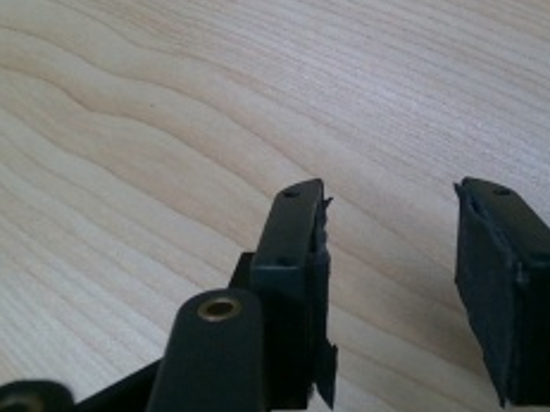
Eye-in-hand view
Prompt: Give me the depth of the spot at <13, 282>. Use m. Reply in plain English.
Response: The spot at <13, 282> has a depth from the camera of 0.168 m.

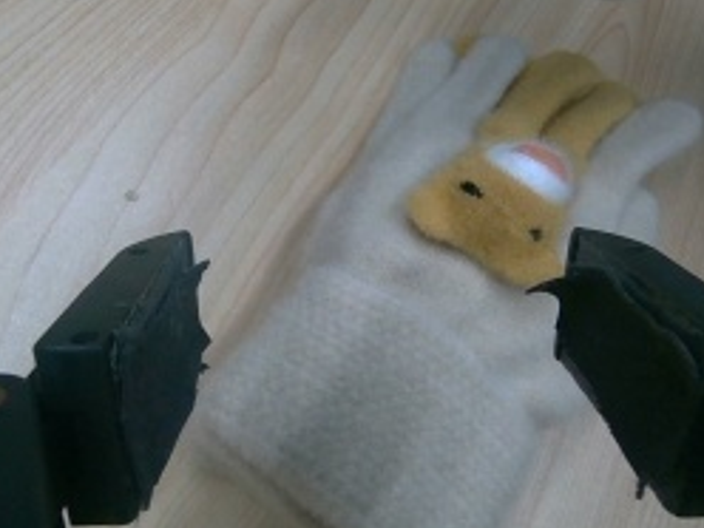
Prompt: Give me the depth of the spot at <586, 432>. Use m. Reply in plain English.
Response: The spot at <586, 432> has a depth from the camera of 0.191 m.

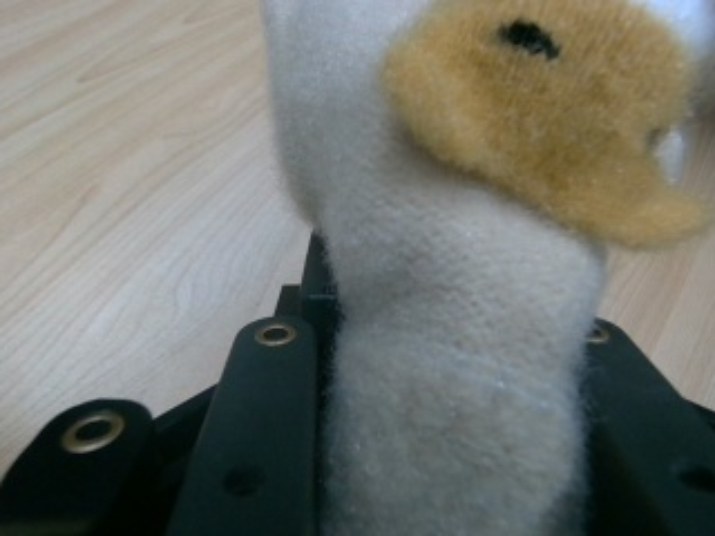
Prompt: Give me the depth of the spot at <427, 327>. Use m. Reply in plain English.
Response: The spot at <427, 327> has a depth from the camera of 0.064 m.

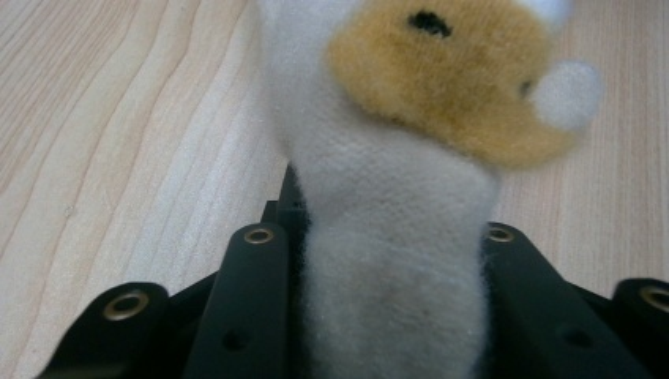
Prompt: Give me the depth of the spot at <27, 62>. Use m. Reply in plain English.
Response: The spot at <27, 62> has a depth from the camera of 0.133 m.

